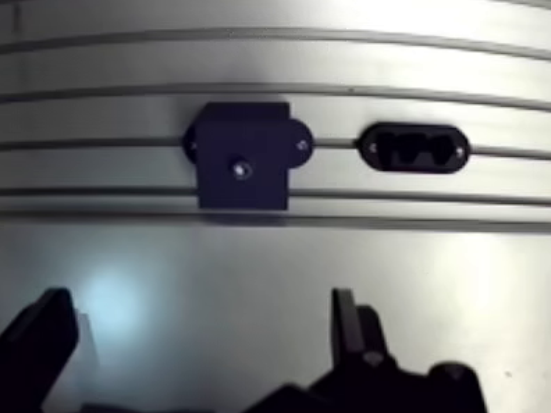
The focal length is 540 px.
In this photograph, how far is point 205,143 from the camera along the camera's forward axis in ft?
1.369

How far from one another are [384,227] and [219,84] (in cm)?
20.6

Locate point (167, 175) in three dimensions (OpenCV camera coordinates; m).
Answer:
(-0.103, -0.030, 0.504)

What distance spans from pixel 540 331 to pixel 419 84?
0.321 metres

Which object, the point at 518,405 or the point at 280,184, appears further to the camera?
the point at 518,405

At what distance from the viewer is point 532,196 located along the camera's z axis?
497mm

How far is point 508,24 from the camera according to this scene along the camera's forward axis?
0.431 m

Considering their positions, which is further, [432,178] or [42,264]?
[42,264]

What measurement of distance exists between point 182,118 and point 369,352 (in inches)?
15.29

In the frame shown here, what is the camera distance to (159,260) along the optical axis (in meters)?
0.528

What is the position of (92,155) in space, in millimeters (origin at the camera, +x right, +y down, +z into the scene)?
(-178, -51, 497)

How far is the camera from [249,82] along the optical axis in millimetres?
465

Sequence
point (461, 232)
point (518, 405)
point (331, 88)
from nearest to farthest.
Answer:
point (331, 88) < point (461, 232) < point (518, 405)

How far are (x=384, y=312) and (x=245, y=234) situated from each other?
0.168m

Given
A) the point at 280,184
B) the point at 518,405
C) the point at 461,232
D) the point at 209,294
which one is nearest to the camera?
the point at 280,184

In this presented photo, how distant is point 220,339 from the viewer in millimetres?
564

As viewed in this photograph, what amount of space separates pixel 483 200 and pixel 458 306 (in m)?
0.118

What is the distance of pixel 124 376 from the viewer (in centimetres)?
59.2

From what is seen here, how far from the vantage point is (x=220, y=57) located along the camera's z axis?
45.6 cm

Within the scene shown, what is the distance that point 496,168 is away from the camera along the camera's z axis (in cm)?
48.7

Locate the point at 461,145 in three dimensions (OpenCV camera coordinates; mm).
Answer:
(169, -57, 465)

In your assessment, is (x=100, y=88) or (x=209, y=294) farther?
(x=209, y=294)

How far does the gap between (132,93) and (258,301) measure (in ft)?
0.794
